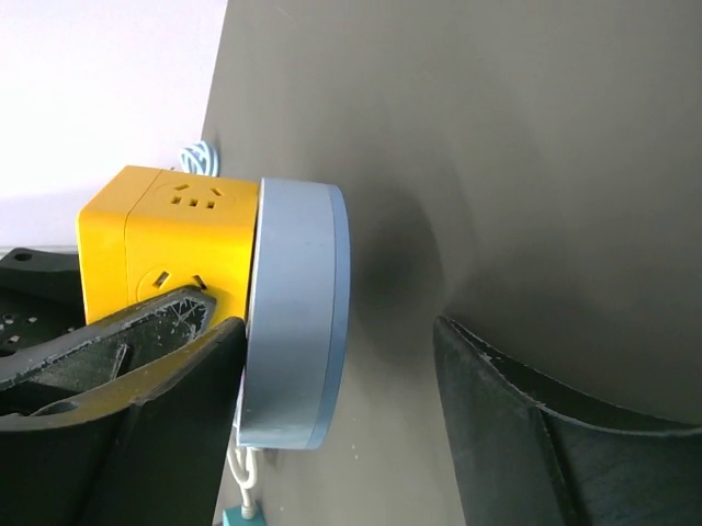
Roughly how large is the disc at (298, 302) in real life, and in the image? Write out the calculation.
True span: about 8.8 cm
Opposite edges: (285, 448), (310, 183)
Span in pixels = sqrt((310 - 285)^2 + (448 - 183)^2) = 266 px
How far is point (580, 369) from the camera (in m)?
0.107
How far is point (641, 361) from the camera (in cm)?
9.4
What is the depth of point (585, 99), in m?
0.104
